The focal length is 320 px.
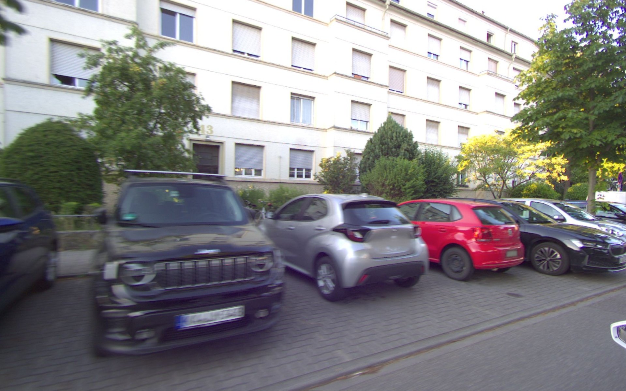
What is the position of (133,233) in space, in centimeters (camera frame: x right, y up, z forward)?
(-190, -36, 336)

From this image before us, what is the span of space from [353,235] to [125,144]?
7.79 metres

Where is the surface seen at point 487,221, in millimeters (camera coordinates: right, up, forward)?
(3138, -406, 5839)

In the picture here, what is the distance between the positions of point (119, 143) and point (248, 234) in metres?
7.71

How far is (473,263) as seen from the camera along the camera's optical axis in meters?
5.63

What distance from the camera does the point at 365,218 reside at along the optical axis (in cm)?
464

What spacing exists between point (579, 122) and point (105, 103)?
49.1ft

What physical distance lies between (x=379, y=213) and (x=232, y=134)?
12845mm

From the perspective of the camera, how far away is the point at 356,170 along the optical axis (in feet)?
64.9

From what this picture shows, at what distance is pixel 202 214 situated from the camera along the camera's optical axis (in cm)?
387

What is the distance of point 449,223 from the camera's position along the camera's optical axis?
612 centimetres

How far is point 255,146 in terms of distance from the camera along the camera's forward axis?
675 inches

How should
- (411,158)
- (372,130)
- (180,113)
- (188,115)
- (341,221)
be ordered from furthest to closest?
(372,130) > (411,158) > (188,115) > (180,113) > (341,221)

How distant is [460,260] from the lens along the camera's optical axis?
5.79m

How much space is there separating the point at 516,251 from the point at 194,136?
1390cm

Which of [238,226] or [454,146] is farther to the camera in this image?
[454,146]

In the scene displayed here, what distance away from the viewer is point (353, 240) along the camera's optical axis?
177 inches

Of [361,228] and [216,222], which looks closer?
[216,222]

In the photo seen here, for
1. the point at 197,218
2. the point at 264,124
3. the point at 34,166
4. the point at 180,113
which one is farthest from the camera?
the point at 264,124

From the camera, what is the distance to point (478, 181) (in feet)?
86.2

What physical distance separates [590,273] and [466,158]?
1571 cm

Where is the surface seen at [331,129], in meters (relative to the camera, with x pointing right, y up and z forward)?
(0.93, 3.81, 18.55)

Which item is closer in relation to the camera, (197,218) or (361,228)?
(197,218)
